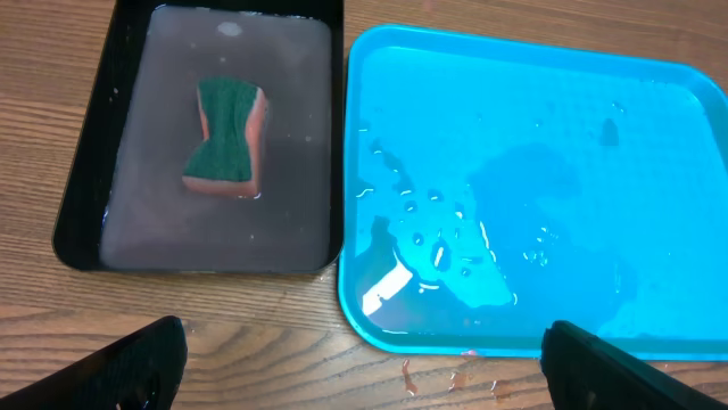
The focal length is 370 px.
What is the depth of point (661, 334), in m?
0.308
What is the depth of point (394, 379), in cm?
26.4
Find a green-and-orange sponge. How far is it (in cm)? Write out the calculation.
Location: (228, 136)
Endpoints: (219, 194), (235, 79)
Apparent size = √((235 − 219)² + (194 − 79)²) = 116 px
Actual size ≈ 9.4 cm
Distance = focal length × actual size ÷ apparent size = 370 × 9.4 ÷ 116 = 30.0 cm
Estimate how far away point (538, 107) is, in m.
0.372
